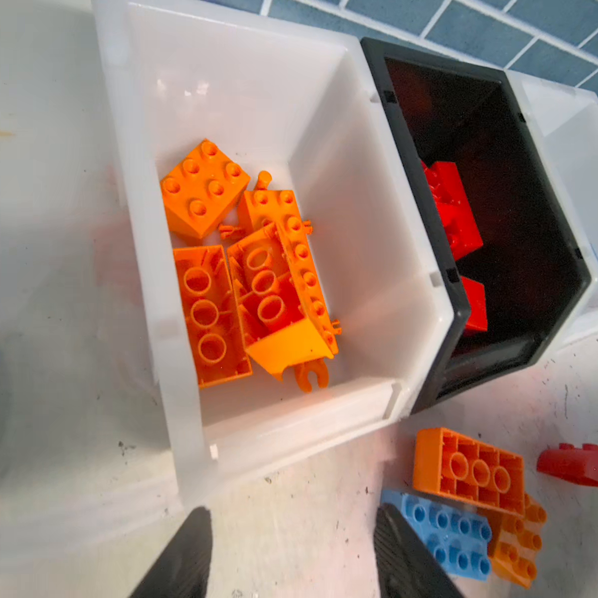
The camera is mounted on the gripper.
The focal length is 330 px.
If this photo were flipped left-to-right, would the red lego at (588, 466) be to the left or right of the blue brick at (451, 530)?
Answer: Left
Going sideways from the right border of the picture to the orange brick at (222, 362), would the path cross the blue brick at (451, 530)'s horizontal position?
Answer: Yes
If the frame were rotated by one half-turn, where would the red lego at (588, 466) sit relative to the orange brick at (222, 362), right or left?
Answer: Left
